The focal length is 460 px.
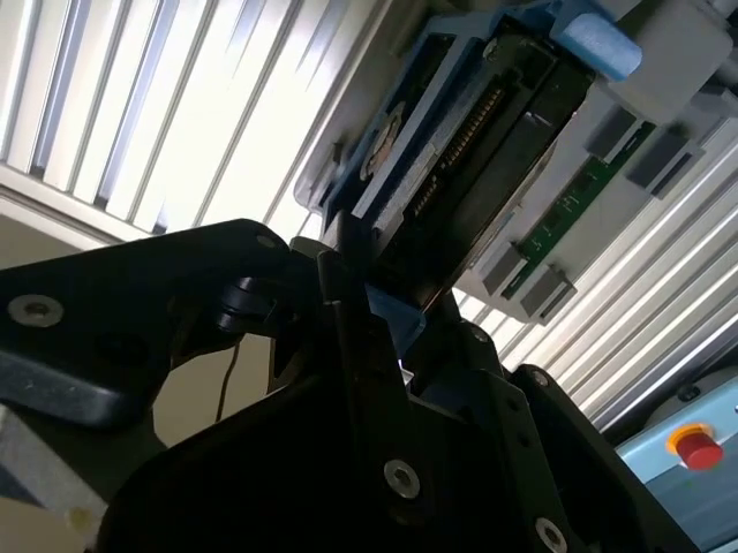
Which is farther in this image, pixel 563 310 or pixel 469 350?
pixel 563 310

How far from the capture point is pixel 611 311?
1.173 feet

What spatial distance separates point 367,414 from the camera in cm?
7.1

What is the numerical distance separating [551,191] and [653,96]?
160mm

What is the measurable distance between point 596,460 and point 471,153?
82mm

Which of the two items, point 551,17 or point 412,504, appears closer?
point 412,504

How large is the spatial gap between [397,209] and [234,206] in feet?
0.640

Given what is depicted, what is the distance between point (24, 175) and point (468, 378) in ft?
1.053

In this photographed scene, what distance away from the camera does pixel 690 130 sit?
0.938 ft

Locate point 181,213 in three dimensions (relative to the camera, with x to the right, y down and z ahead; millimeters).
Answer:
(-126, -42, 307)

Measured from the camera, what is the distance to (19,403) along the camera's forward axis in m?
0.062

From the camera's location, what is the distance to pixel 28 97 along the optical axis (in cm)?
26.9

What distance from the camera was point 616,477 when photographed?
0.090 m

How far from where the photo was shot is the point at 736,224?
0.324m

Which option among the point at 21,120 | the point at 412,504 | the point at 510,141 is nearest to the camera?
the point at 412,504

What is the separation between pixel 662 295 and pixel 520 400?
0.322m

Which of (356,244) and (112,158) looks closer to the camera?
(356,244)

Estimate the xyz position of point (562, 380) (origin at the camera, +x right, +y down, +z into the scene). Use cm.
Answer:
(16.7, 9.1, 39.1)

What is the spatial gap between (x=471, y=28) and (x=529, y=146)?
52mm

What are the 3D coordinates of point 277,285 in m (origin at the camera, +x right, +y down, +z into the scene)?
(-0.020, 0.002, 0.103)

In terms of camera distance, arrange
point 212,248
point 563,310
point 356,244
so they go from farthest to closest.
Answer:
point 563,310, point 356,244, point 212,248

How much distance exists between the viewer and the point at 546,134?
0.119m

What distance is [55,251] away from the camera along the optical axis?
0.319 m
